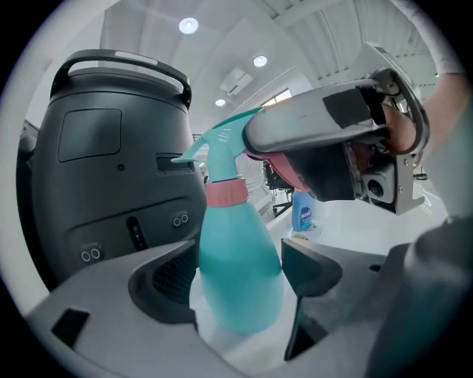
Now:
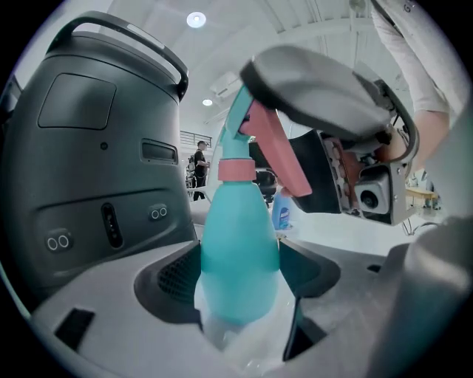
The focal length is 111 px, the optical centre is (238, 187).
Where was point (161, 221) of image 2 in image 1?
[183, 228]
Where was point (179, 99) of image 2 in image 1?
[187, 107]
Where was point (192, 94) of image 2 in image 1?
[202, 97]
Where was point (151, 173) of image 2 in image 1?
[168, 184]
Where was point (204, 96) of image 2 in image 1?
[215, 97]
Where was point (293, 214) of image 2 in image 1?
[316, 213]
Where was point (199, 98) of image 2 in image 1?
[210, 100]
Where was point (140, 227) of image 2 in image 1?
[164, 234]
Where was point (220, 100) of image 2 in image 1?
[232, 97]
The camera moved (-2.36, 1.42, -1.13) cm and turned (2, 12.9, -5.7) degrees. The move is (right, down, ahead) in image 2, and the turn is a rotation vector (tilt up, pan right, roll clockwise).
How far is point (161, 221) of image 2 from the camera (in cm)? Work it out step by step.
Match in image 1: (183, 228)
Lens distortion: too large to triangulate
Estimated depth ≈ 24.9 cm
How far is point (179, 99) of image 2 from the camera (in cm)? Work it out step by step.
Match in image 1: (187, 107)
Lens distortion: too large to triangulate
Estimated depth ≈ 34.9 cm
